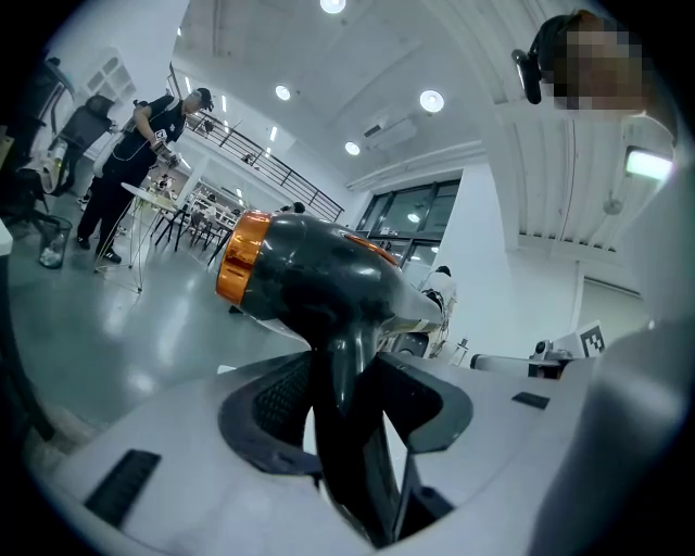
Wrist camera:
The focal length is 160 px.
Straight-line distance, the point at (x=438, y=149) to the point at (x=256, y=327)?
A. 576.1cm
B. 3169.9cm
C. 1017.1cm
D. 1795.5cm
A
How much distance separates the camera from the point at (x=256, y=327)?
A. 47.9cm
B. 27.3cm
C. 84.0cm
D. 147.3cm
D
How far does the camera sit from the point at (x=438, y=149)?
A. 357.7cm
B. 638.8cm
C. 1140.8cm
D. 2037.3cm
A
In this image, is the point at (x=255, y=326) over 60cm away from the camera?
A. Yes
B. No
A
